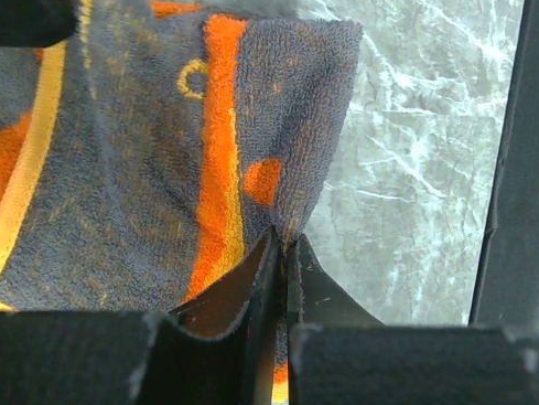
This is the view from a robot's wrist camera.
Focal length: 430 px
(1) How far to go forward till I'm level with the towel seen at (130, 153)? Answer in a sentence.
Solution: The gripper's remaining advance to be level with the towel seen at (130, 153) is 0.020 m.
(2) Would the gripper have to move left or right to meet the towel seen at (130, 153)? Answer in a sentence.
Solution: To line up with the towel seen at (130, 153), the gripper must shift left.
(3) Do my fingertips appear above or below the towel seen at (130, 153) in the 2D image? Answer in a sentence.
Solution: In the 2D image, the fingertips are below the towel seen at (130, 153).
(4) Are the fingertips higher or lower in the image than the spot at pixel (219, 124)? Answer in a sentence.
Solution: In the image, the fingertips appear lower than the spot at pixel (219, 124).
